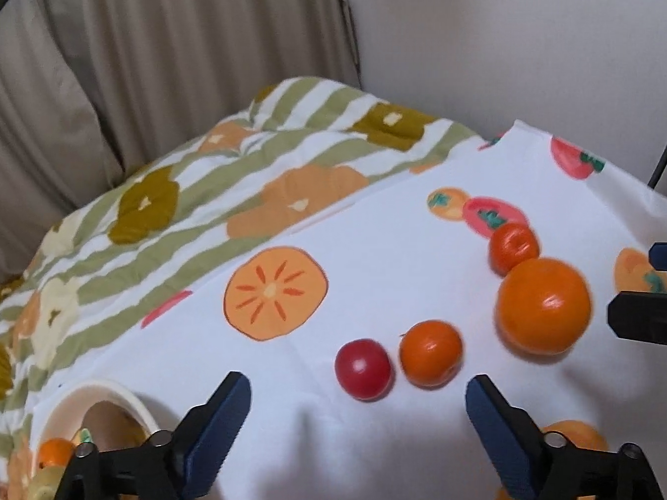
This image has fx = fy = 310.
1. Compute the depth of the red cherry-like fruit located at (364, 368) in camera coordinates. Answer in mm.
About 156 mm
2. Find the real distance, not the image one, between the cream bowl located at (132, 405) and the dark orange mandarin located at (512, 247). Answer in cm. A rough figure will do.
About 27 cm
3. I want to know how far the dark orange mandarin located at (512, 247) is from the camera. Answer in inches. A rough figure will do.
About 7 in
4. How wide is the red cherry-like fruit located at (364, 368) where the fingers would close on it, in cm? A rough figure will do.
About 3 cm
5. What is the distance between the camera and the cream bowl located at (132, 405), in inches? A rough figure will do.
About 6 in
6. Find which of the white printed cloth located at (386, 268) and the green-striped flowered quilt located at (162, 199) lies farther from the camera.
The green-striped flowered quilt
